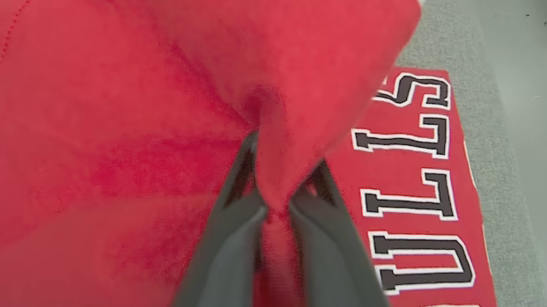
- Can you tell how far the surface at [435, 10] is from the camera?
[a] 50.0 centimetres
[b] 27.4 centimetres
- b
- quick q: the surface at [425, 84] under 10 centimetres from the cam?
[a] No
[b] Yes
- a
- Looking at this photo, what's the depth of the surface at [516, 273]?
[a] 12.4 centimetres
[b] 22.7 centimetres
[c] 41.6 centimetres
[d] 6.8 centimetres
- b
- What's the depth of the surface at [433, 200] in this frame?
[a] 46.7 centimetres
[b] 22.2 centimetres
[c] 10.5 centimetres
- b
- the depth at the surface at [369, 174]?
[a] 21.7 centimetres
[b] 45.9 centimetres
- a
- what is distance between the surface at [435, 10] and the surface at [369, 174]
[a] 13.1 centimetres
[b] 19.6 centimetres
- a
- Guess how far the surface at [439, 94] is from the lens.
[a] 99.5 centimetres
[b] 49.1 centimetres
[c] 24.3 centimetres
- c
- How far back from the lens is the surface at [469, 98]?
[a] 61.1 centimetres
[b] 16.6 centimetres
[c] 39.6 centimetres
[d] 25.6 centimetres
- d
